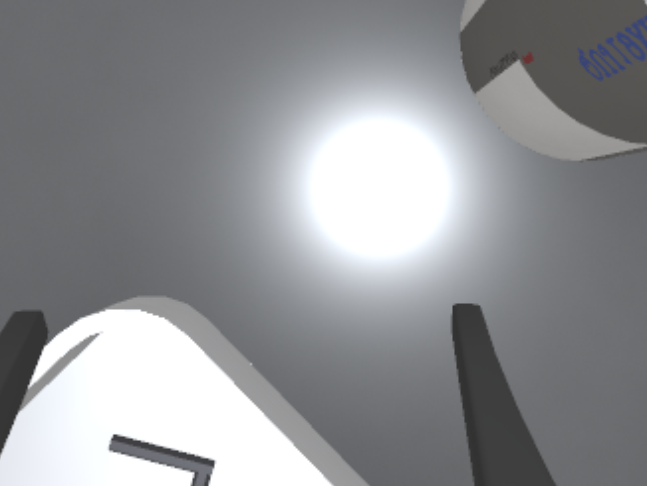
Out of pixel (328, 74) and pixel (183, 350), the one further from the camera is pixel (328, 74).
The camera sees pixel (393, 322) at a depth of 8.9 in.
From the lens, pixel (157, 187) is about 8.9 in away.
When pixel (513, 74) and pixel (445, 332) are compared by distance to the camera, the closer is pixel (513, 74).
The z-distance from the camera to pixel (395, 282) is 8.9 in.
